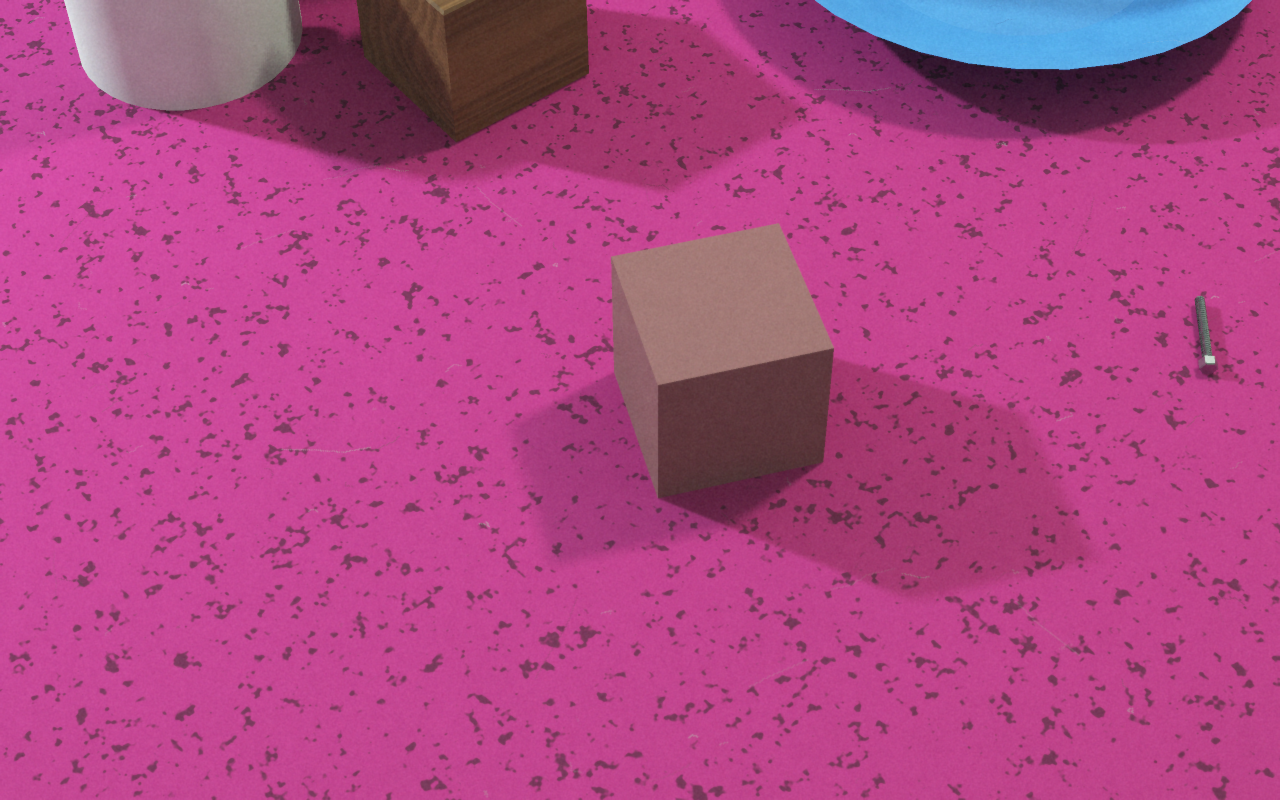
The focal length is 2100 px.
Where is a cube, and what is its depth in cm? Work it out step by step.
Pixel: (720, 359)
Opposite edges: (697, 239), (749, 477)
Apparent span = sqrt((749 - 697)**2 + (477 - 239)**2) = 244 px
Real span ~ 6.6 cm
Depth = focal length * real span / apparent span = 2100 * 6.6 / 244 = 56.8 cm
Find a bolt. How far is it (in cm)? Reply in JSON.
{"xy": [1207, 358], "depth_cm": 59.3}
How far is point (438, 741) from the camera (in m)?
0.520
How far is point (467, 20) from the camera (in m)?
0.628
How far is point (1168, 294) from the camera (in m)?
0.615
